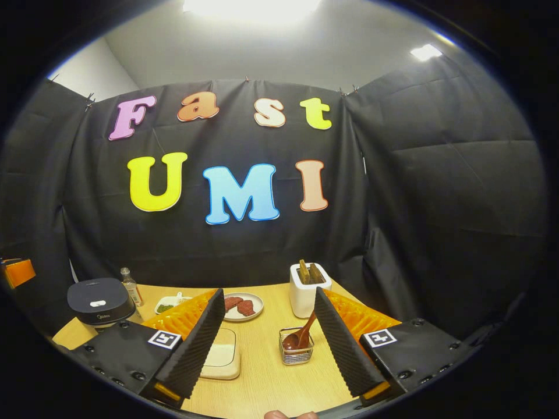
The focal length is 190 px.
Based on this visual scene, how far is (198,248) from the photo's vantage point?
82.3 cm

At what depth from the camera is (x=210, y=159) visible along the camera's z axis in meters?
0.847

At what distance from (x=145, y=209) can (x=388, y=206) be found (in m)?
1.287

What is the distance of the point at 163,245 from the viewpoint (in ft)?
2.519

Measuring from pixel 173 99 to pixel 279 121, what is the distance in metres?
0.666

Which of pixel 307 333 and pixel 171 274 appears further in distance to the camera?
pixel 171 274

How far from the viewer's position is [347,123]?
1153mm

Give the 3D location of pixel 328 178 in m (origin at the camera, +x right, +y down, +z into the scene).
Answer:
(0.296, -0.208, 1.086)

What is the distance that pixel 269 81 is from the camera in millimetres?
998

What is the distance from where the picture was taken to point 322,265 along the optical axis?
106.6 centimetres

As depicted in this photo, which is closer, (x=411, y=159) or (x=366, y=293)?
(x=411, y=159)

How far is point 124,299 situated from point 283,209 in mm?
831

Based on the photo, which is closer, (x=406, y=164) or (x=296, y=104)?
(x=406, y=164)

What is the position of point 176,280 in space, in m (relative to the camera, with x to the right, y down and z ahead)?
(-0.514, 0.404, 0.779)

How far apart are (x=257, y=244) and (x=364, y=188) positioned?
2.528ft

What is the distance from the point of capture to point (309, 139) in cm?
105.8

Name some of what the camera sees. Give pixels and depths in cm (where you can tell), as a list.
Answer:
- cooker [99,301]
- small divided dish [170,301]: 59.3 cm
- little bottle [130,286]: 47.6 cm
- small wire holder [296,352]
- flat white dish [221,359]
- wooden table [268,383]

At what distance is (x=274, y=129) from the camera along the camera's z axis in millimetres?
978
